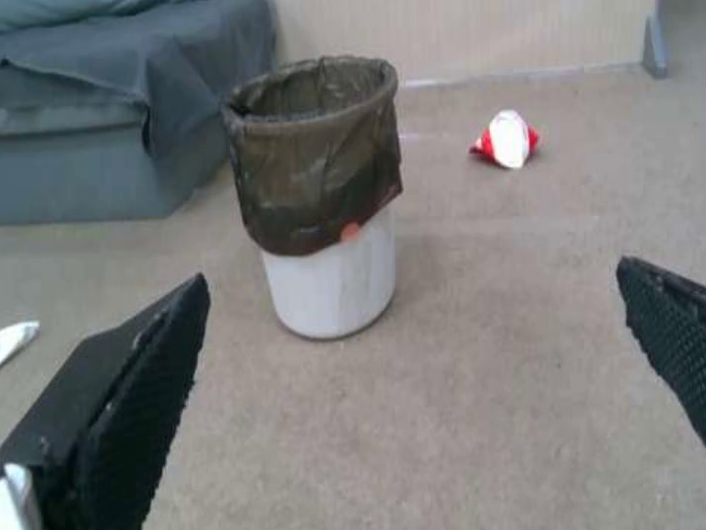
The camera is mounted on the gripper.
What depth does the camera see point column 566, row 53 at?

Roughly 146.8 cm

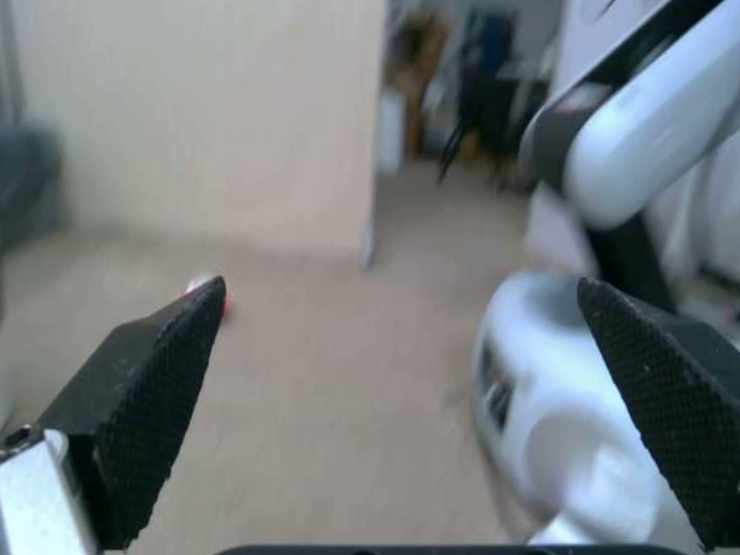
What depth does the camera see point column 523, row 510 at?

Roughly 60.4 cm

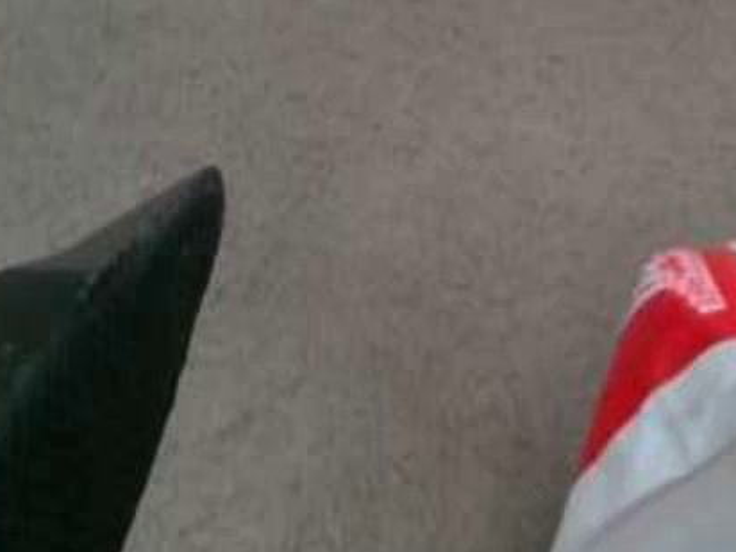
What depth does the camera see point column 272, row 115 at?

Roughly 31.2 cm

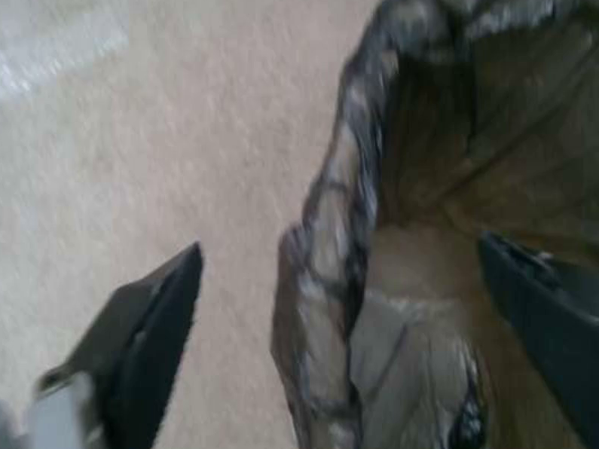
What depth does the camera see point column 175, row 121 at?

Roughly 36.6 cm

